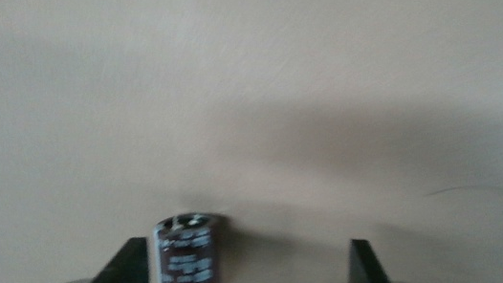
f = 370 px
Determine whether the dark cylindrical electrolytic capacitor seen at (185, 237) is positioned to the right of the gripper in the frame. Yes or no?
no
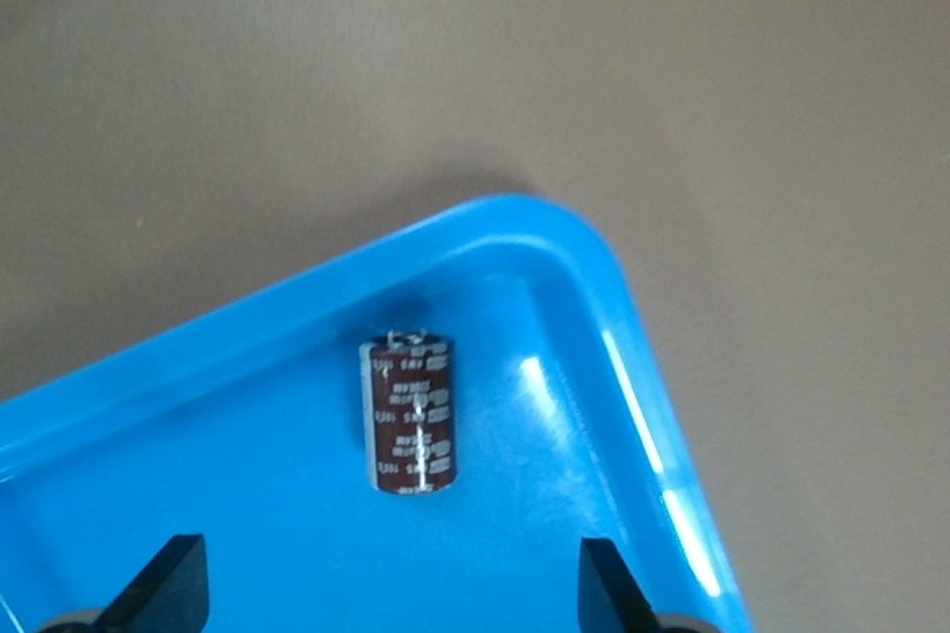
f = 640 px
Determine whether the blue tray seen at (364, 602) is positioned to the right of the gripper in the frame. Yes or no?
no
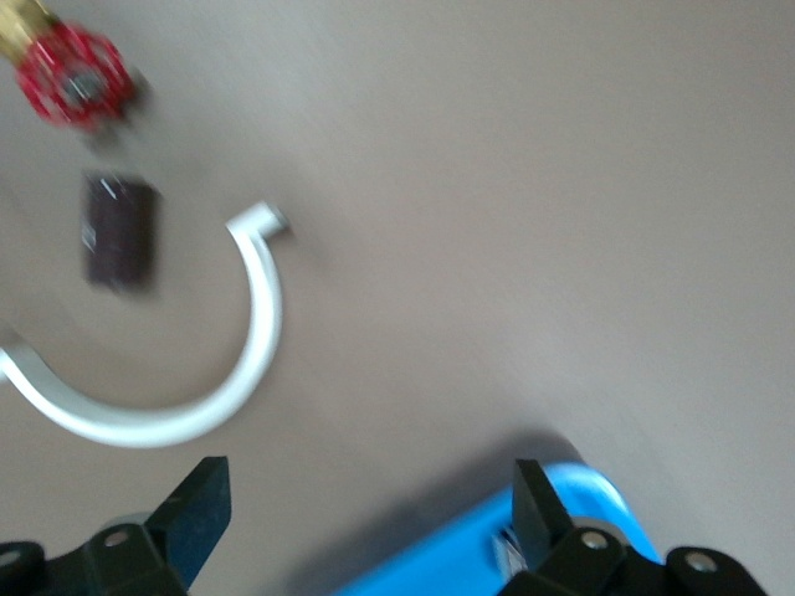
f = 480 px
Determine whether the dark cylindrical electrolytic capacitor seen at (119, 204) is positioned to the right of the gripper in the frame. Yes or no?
no
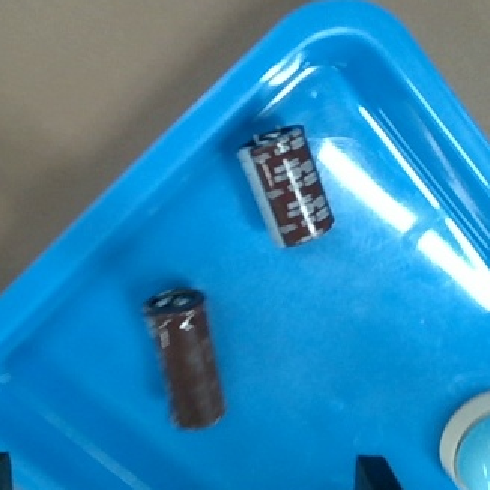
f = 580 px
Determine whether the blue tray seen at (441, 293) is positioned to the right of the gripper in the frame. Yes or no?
yes
